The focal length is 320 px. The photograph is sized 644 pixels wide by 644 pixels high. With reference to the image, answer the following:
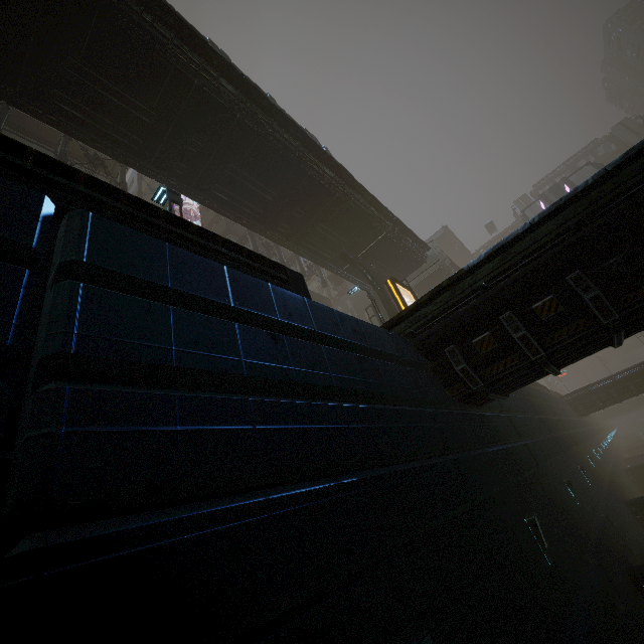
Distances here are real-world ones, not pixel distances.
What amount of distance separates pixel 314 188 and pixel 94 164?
11.9 meters

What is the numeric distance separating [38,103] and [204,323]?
13.6 m

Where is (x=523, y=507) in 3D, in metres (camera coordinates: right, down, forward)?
(4.70, 4.32, 7.50)

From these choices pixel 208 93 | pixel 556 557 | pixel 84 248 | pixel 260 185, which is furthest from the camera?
pixel 260 185

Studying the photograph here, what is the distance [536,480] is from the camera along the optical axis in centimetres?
951

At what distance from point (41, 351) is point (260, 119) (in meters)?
14.5

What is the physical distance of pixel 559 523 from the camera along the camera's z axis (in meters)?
8.72

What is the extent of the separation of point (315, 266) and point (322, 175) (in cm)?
1488

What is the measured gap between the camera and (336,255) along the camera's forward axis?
21.5 metres

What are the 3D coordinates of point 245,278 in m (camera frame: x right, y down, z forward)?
(-1.05, -0.60, 4.41)

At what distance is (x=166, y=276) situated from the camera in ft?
11.1

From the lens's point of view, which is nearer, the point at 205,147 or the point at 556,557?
the point at 556,557

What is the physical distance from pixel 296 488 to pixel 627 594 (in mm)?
11700

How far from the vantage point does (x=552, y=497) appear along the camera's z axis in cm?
967

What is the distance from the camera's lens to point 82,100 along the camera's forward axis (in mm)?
11227

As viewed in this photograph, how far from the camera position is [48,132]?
19.6 m

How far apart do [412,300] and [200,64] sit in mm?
14153

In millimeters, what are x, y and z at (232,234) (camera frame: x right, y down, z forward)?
(-7895, -7717, 28547)

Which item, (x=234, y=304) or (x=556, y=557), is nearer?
(x=234, y=304)

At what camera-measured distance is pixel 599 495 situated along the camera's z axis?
15.4 meters

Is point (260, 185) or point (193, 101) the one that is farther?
point (260, 185)

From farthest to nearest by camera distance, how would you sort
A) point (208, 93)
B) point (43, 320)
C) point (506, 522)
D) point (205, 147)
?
point (205, 147)
point (208, 93)
point (506, 522)
point (43, 320)

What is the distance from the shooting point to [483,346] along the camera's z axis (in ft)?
22.8
